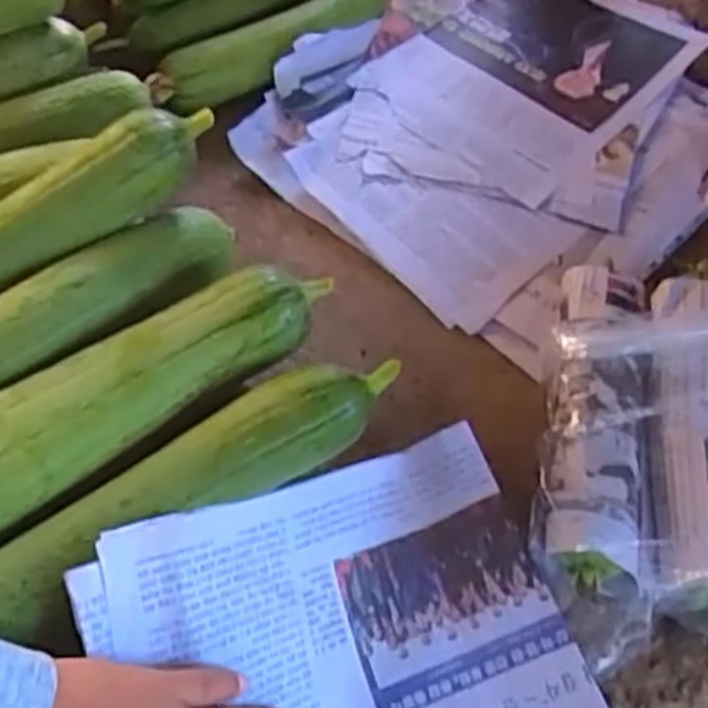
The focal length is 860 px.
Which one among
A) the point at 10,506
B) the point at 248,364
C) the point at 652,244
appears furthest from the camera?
the point at 652,244

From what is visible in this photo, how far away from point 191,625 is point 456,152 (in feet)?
1.328

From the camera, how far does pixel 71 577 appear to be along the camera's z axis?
1.304 ft

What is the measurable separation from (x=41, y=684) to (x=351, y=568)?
0.641 ft

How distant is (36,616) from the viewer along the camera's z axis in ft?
1.331

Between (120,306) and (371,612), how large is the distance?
224 millimetres

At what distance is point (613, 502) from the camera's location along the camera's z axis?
482 mm

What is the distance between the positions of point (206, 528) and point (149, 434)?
0.059m

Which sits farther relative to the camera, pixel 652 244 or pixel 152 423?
pixel 652 244

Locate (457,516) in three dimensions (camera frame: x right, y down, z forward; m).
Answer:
(0.061, 0.095, 0.510)

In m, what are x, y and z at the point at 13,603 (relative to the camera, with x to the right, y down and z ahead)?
(-0.158, 0.115, 0.407)

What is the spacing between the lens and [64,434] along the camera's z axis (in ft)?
1.441

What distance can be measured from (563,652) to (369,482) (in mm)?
142

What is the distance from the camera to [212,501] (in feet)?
1.447

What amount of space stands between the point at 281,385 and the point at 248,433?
0.101 ft

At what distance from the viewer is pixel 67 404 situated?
17.46 inches

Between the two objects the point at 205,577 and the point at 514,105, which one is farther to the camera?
the point at 514,105

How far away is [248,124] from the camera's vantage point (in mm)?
659

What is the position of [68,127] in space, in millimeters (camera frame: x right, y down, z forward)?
(-192, -153, 575)

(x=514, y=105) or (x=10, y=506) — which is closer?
(x=10, y=506)

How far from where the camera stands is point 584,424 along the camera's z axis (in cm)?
50.9

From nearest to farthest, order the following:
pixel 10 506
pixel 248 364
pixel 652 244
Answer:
pixel 10 506 < pixel 248 364 < pixel 652 244

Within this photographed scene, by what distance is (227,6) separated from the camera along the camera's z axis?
714mm
